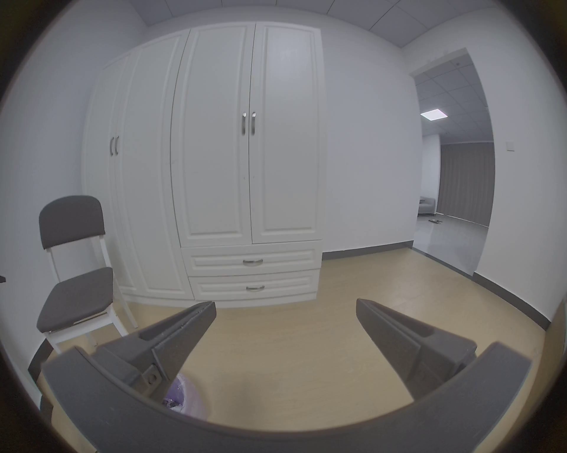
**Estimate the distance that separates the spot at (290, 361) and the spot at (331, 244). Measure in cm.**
Estimated: 115.7cm.

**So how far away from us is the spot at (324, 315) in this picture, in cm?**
That's 84.5cm.

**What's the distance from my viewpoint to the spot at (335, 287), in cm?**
Somewhere near 110.9cm.

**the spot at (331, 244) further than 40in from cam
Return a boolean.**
True

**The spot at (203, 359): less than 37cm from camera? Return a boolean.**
False

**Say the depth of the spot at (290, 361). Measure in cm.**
I'd estimate 56.7cm.

